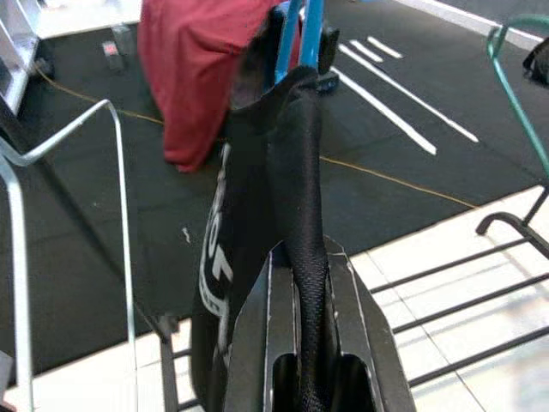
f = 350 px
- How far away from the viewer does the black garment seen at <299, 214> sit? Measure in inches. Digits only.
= 3.5
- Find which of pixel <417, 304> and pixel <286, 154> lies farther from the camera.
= pixel <417, 304>
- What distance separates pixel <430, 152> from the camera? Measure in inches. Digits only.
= 49.4
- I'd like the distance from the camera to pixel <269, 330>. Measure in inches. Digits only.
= 2.7
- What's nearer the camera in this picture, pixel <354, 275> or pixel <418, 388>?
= pixel <354, 275>
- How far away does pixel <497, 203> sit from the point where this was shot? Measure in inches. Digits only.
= 42.3
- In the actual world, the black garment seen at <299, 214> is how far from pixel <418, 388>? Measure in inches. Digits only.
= 33.1
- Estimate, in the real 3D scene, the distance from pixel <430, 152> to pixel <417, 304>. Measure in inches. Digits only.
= 23.7
